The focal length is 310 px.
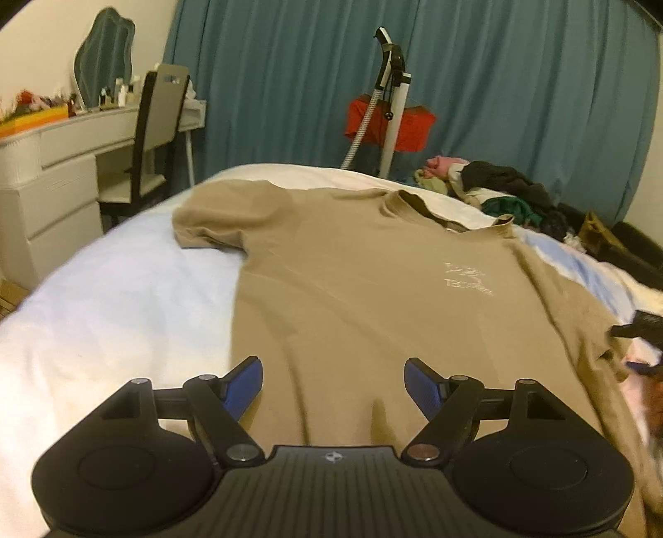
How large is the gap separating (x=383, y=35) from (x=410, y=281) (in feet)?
3.363

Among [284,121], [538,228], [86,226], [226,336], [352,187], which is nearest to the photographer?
[226,336]

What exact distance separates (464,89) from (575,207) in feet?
3.208

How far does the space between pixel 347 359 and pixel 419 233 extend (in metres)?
0.255

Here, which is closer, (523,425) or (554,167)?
(523,425)

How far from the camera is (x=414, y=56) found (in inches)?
48.81

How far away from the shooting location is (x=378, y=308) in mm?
287

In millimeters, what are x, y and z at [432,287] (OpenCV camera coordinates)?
(106, 3, 328)

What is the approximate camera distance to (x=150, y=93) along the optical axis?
81.7 cm

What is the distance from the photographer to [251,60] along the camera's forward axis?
134.3 cm

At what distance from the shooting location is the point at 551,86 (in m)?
1.138

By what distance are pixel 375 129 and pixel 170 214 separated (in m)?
0.993

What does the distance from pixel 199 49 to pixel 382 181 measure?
1.608 m

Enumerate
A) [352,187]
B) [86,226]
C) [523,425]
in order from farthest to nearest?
[86,226]
[352,187]
[523,425]

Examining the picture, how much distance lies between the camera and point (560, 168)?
133.6 cm

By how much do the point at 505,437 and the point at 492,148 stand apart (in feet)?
5.767

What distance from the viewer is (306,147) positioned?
5.172 feet

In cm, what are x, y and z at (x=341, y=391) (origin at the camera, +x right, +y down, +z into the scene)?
(0.4, 7.2, 20.3)

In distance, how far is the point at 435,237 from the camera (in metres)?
0.421

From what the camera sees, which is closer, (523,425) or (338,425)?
(523,425)

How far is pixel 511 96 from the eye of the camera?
4.075 feet

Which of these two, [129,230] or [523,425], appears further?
[129,230]

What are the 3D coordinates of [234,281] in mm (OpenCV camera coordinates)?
(-95, -3, 283)
